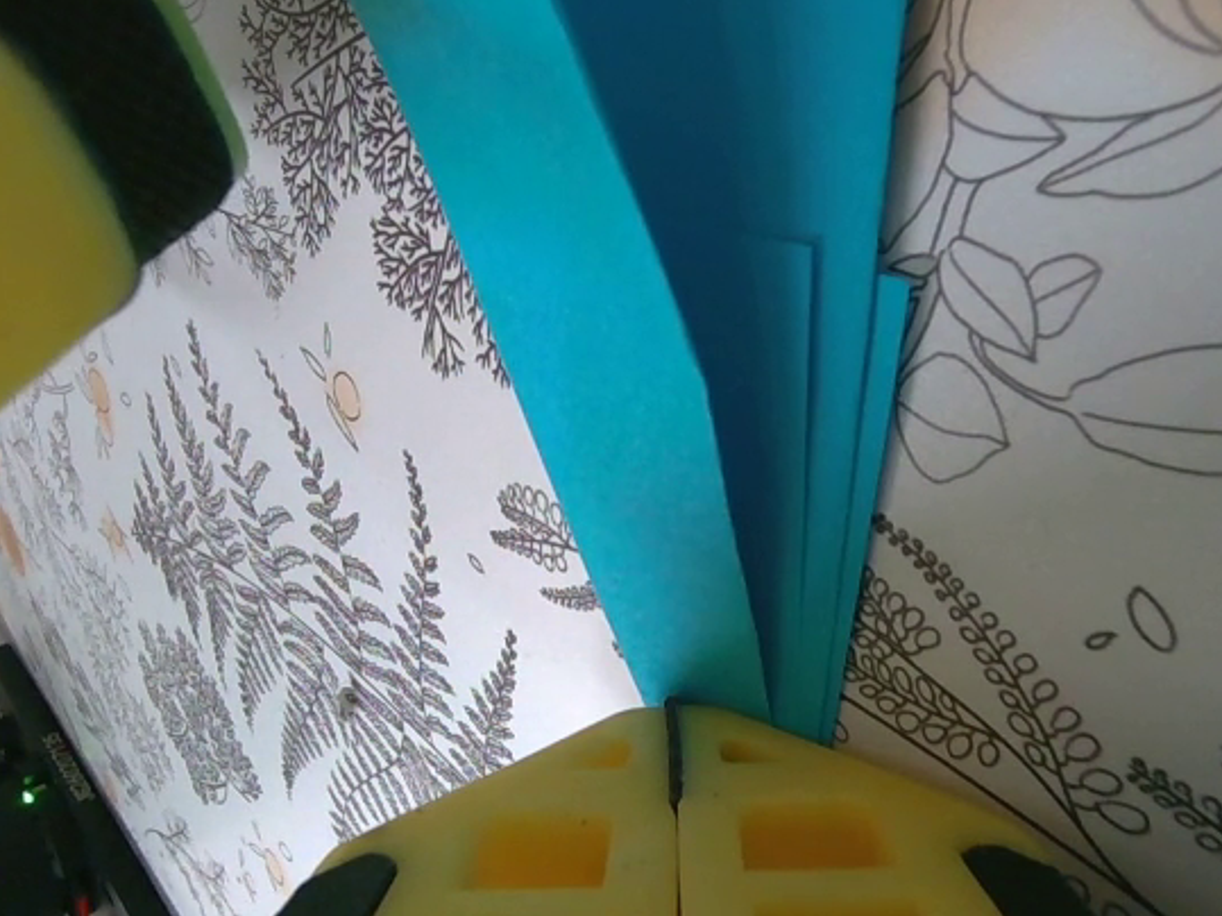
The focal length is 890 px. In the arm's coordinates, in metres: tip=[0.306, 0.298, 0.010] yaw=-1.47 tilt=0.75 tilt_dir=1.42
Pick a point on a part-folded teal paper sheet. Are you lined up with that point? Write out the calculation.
Part-folded teal paper sheet: pixel (647, 96)
Going straight down, the gripper lands at: (689, 740)
Gap right in the image ≈ 0.003 m
Gap up in the image ≈ 0.064 m
Image right, in the arm's axes = (cos(yaw), sin(yaw)) = (cos(-1.47), sin(-1.47)) = (0.101, -0.995)
Image up, in the arm's axes = (-sin(yaw), cos(yaw)) = (0.995, 0.101)
Move = gap right · image right + gap up · image up = 0.003 · (0.101, -0.995) + 0.064 · (0.995, 0.101) = (0.064, 0.003) m
Target = tip + move = (0.306, 0.298) + (0.064, 0.003) = (0.370, 0.301) m
Length of the move = √(0.064² + 0.003²) = 0.064 m
Lined up (within 0.02 m)? 0.064 ≥ 0.02, so no
